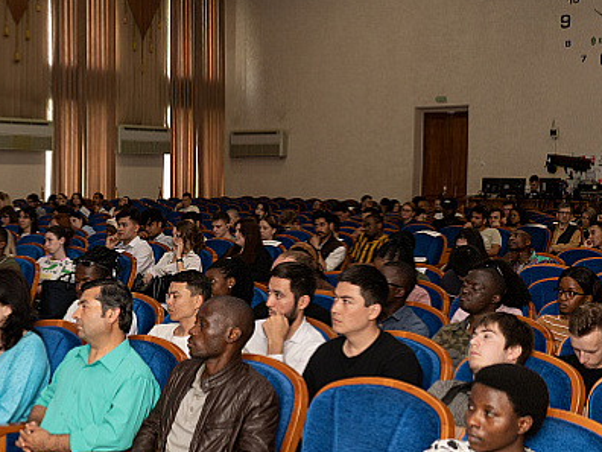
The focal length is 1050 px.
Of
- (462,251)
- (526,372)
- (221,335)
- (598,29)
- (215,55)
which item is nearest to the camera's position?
(526,372)

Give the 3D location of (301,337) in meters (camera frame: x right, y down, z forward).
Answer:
(0.00, 0.46, 4.34)

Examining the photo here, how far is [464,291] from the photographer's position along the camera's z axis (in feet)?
15.9

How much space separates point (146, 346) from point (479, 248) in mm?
4145

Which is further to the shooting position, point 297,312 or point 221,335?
point 297,312

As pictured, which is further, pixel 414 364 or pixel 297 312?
pixel 297 312

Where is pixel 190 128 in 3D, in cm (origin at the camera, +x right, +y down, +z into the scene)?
(-236, -208, 2240)

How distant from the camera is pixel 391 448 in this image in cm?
302

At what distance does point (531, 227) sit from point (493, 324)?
8680 millimetres

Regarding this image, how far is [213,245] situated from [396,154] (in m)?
11.9

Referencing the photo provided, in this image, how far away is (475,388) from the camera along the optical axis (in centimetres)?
272

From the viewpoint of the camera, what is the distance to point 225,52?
75.4ft

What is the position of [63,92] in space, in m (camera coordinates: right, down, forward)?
(-4.55, -2.57, 19.80)

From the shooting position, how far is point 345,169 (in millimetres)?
21586

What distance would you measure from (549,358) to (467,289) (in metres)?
1.26

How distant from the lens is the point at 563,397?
3.55m

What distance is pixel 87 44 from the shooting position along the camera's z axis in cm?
2011

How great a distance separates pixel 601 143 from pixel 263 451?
53.6ft

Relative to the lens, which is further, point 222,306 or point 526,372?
point 222,306

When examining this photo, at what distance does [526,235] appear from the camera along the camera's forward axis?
8657 mm

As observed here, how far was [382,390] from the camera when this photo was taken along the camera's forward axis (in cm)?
309

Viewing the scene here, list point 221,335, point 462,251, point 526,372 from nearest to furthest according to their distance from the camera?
point 526,372
point 221,335
point 462,251

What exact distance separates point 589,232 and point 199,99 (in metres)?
13.4
